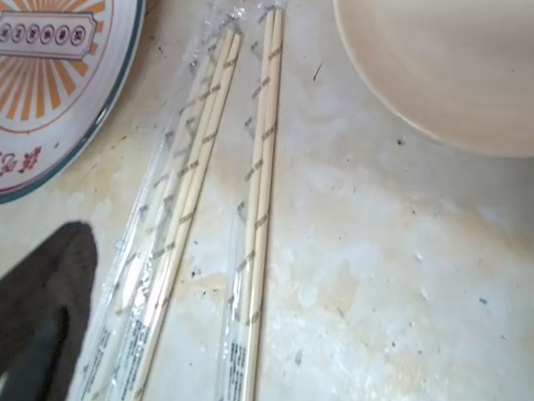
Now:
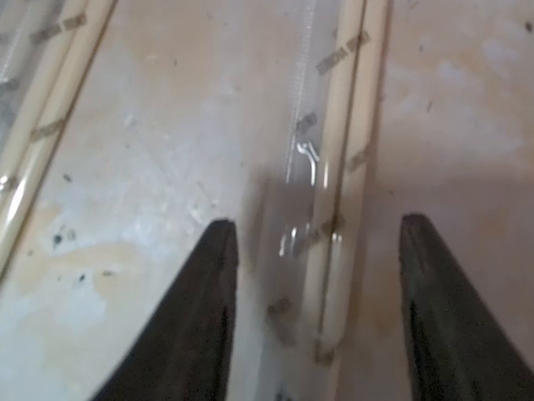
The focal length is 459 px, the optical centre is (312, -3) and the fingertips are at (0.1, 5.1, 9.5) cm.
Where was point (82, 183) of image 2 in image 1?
[202, 244]
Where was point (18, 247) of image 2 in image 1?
[177, 279]
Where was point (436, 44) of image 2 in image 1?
[355, 156]
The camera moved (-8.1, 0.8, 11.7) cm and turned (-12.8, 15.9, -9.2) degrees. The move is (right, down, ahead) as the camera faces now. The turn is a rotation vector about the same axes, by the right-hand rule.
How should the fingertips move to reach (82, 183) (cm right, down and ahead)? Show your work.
Match in image 1: (202, 244)
Lens distortion: small, but non-square pixels can throw off triangulation
Estimated depth ≈ 11.0 cm
Right of the camera ≈ -5.5 cm
Down from the camera ≈ 4.2 cm
From the fingertips = (right, down, depth) - fingertips = (-5.5, 4.2, 11.0) - (0.1, 5.1, 9.5) = (-5.6, -0.9, 1.5) cm
Between the fingers? no
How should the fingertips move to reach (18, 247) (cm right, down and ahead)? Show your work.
Match in image 1: (177, 279)
Lens distortion: small, but non-square pixels can throw off triangulation
Estimated depth ≈ 10.9 cm
Right of the camera ≈ -7.0 cm
Down from the camera ≈ 5.6 cm
From the fingertips = (right, down, depth) - fingertips = (-7.0, 5.6, 10.9) - (0.1, 5.1, 9.5) = (-7.1, 0.5, 1.4) cm
Between the fingers? no
